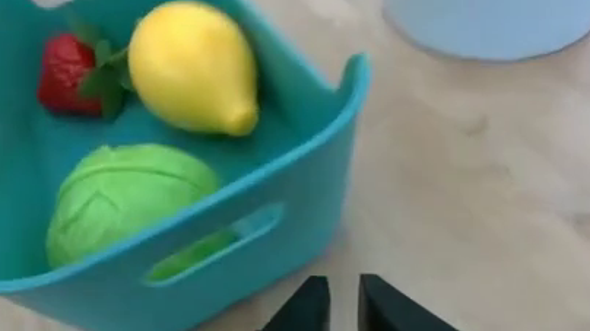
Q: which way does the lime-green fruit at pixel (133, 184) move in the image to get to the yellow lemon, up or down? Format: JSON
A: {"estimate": "up"}
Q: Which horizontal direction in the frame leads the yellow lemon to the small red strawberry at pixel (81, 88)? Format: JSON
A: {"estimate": "left"}
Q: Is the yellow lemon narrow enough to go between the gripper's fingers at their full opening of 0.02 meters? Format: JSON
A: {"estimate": false}
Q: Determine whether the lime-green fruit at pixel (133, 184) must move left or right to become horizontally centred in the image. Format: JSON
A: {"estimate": "right"}
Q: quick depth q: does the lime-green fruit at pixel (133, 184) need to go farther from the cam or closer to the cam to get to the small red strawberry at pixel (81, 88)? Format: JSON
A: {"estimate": "farther"}
